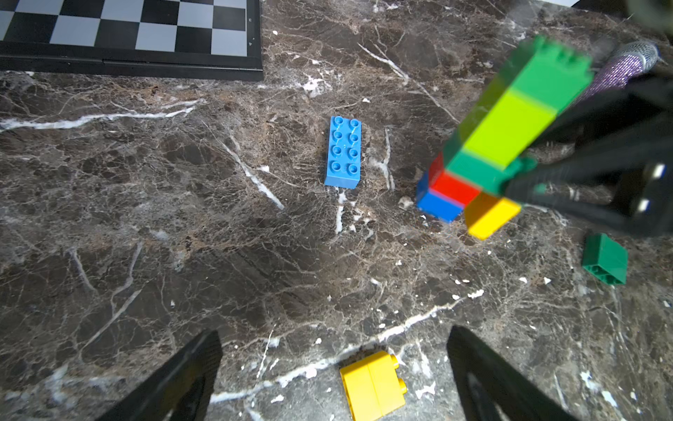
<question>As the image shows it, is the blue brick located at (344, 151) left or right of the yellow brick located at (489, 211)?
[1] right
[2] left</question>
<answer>[2]</answer>
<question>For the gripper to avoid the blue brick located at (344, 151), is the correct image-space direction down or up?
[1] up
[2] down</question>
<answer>[2]</answer>
